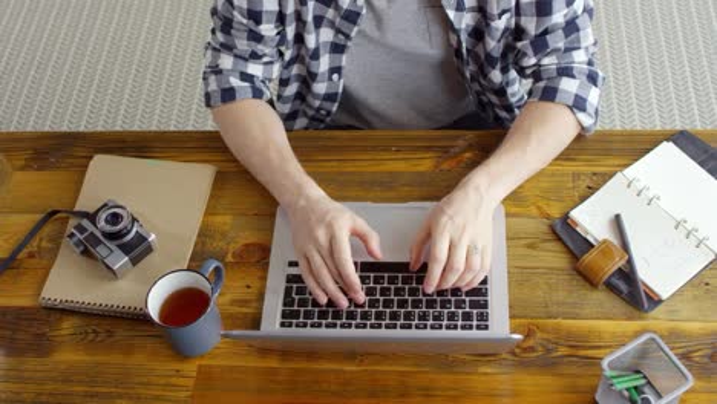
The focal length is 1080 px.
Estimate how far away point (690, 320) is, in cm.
134.3
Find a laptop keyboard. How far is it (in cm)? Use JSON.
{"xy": [388, 303], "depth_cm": 137.9}
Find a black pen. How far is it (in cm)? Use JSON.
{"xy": [631, 262], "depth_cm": 137.6}
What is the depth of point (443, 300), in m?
1.371
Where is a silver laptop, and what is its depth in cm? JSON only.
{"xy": [385, 297], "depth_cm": 138.6}
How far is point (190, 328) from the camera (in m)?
1.334
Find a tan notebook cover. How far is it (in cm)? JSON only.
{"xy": [153, 210], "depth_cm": 150.9}
